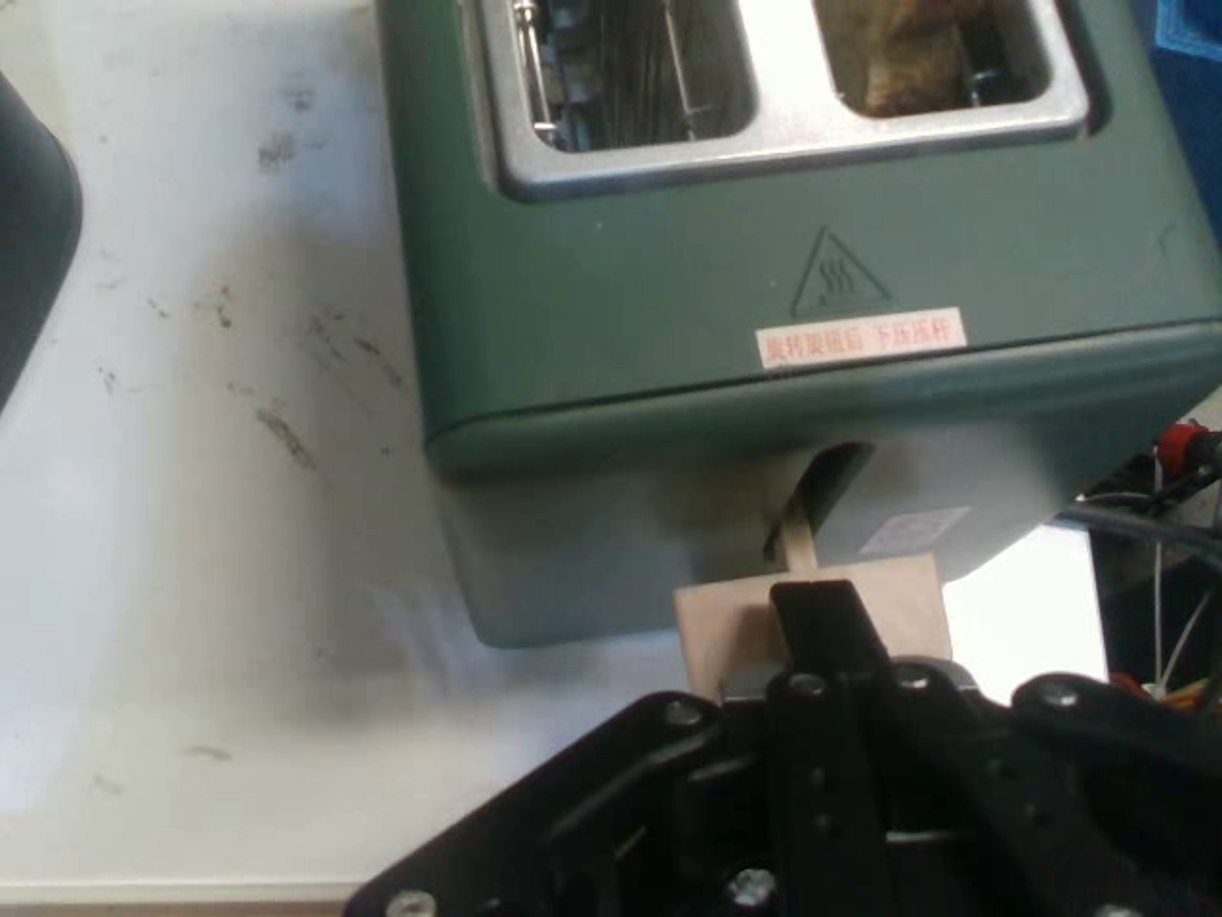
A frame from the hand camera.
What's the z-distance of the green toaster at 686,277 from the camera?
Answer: Approx. 16.7 centimeters.
